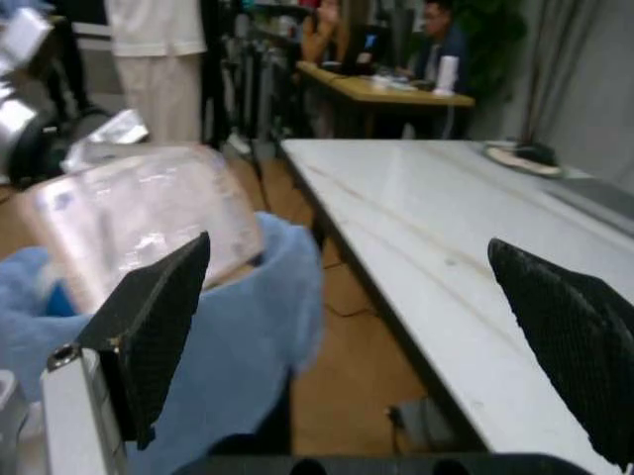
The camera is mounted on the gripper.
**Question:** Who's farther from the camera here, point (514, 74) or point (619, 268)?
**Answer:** point (514, 74)

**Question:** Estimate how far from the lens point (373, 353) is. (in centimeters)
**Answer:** 145 centimeters

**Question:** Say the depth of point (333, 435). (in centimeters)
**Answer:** 114 centimeters

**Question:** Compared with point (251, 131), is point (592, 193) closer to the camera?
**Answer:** yes

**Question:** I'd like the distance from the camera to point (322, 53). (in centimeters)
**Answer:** 240 centimeters

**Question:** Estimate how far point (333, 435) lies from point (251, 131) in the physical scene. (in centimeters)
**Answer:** 280 centimeters

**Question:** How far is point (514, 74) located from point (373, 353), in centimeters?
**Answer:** 244 centimeters

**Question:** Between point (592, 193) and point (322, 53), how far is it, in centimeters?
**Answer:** 206 centimeters

